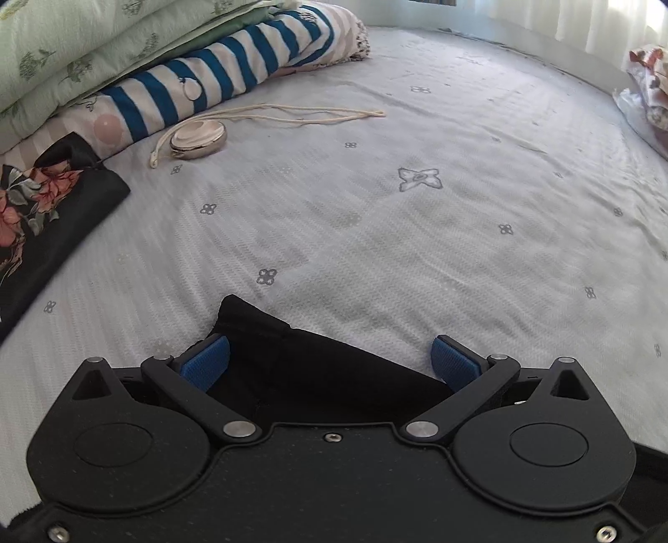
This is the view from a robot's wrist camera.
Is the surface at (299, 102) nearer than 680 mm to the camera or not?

Yes

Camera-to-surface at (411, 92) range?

406 mm

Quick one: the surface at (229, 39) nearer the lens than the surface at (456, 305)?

No

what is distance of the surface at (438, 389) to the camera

126 mm

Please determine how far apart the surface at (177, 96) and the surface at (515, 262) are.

421 mm

